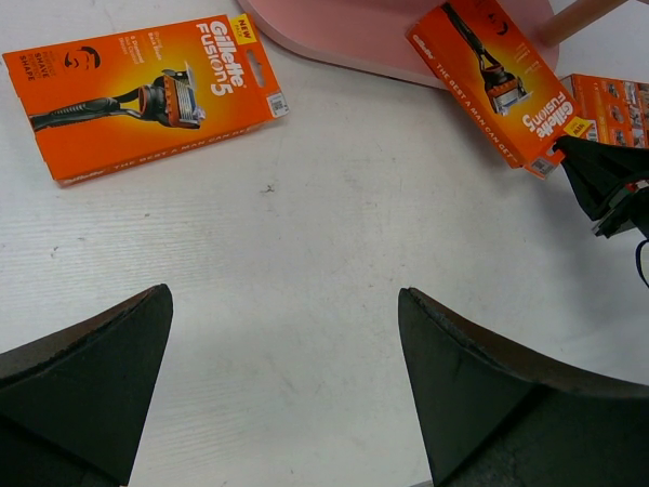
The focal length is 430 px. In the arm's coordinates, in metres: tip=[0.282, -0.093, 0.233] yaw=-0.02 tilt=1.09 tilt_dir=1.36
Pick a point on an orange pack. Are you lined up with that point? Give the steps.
Orange pack: pixel (123, 100)
Going straight down, the gripper lands at: (205, 307)
Gap right in the picture ≈ -0.075 m
Gap up in the picture ≈ 0.157 m
Picture right, in the arm's axes = (cos(yaw), sin(yaw)) = (cos(-0.02), sin(-0.02)) = (1.000, -0.020)
Picture up, in the arm's axes = (-sin(yaw), cos(yaw)) = (0.020, 1.000)
Move = gap right × picture right + gap up × picture up = -0.075 × (1.000, -0.020) + 0.157 × (0.020, 1.000) = (-0.072, 0.159) m
Target = tip + move = (0.282, -0.093) + (-0.072, 0.159) = (0.210, 0.066) m
Length of the move = √((-0.072)² + 0.159²) = 0.175 m
Lined up (within 0.02 m)? 0.175 ≥ 0.02, so no
